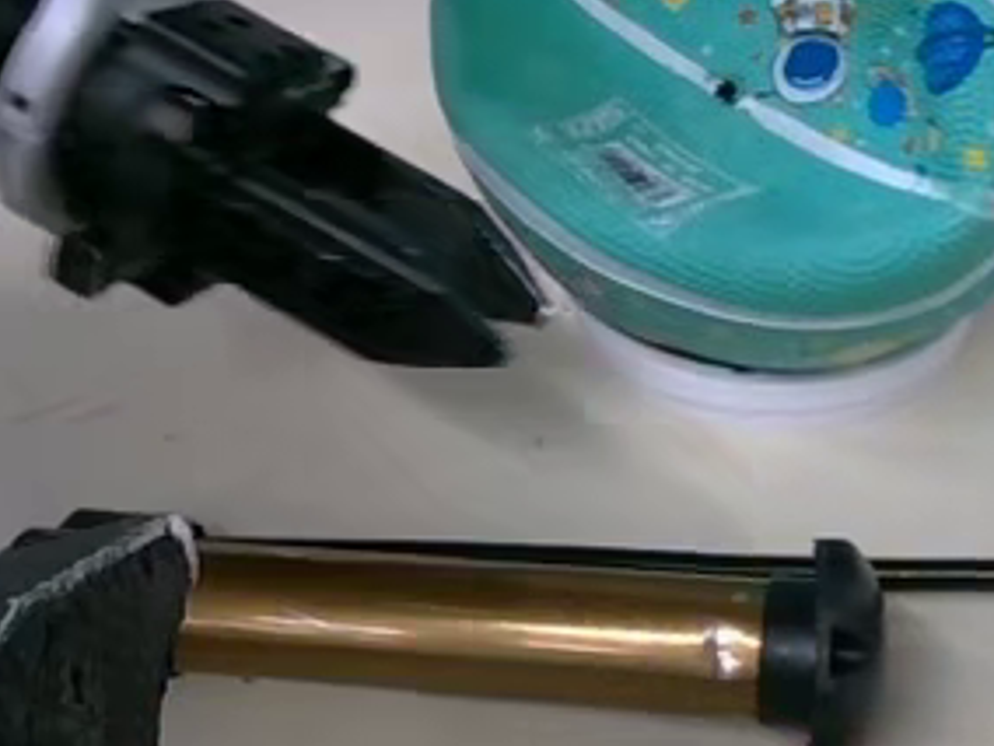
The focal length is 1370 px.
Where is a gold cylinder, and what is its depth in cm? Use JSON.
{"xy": [330, 618], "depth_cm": 28.6}
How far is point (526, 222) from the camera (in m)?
0.336
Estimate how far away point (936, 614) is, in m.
0.301
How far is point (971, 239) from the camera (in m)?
0.292
